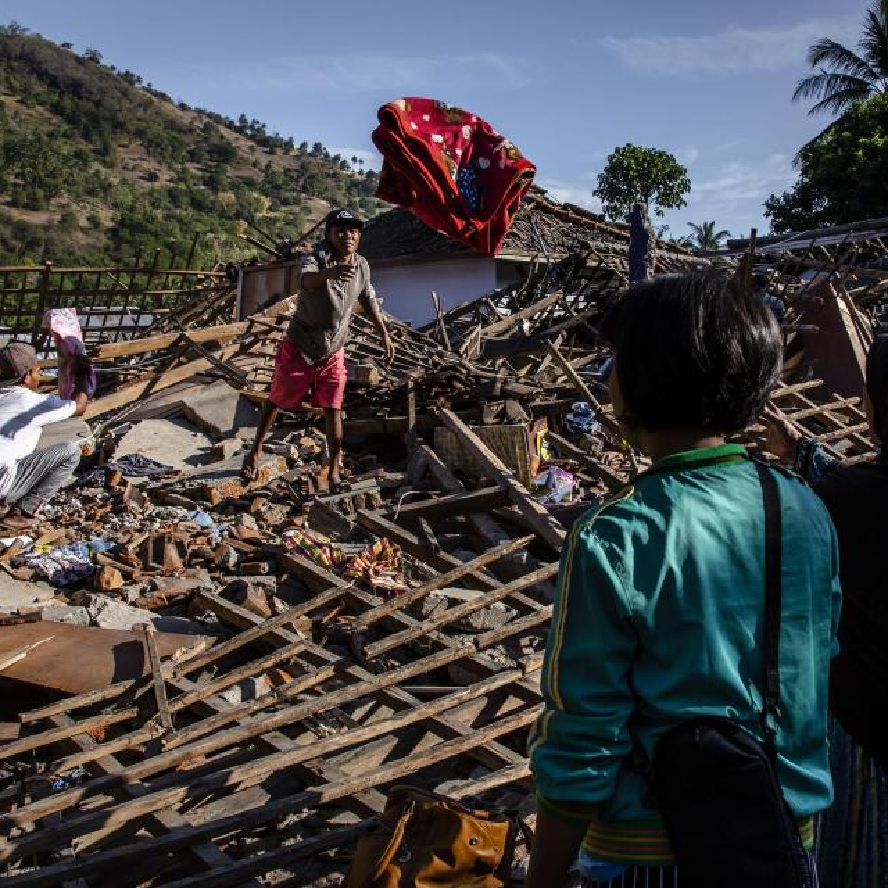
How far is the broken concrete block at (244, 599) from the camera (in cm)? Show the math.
Opposite edges: (223, 586), (274, 612)
Real size ≈ 30.0 cm
Size in pixels = √((274 − 223)² + (612 − 586)²) = 57 px
Focal length ≈ 880 px
Distance from the camera = focal length × real size ÷ size in pixels = 880 × 30.0 ÷ 57 = 463.2 cm
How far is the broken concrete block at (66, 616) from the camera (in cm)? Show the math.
Opposite edges: (42, 612), (90, 616)
Real size ≈ 24.4 cm
Size in pixels = √((90 − 42)² + (616 − 612)²) = 48 px
Distance from the camera = focal length × real size ÷ size in pixels = 880 × 24.4 ÷ 48 = 447.3 cm
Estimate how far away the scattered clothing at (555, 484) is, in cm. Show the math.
Opposite edges: (534, 484), (577, 484)
Real size ≈ 30.4 cm
Size in pixels = 577 − 534 = 43 px
Distance from the camera = focal length × real size ÷ size in pixels = 880 × 30.4 ÷ 43 = 622.1 cm
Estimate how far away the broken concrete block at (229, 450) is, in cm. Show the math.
Opposite edges: (208, 452), (244, 444)
Real size ≈ 30.1 cm
Size in pixels = √((244 − 208)² + (452 − 444)²) = 37 px
Distance from the camera = focal length × real size ÷ size in pixels = 880 × 30.1 ÷ 37 = 715.9 cm
